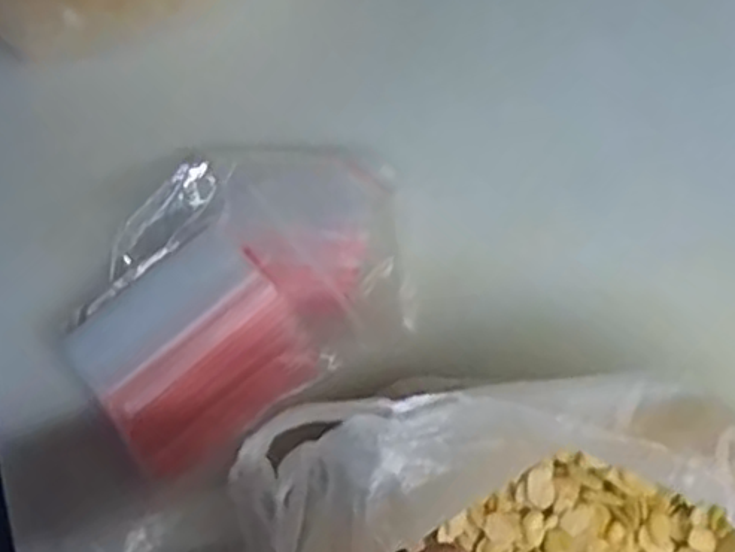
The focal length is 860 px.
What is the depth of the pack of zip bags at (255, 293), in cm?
60.7
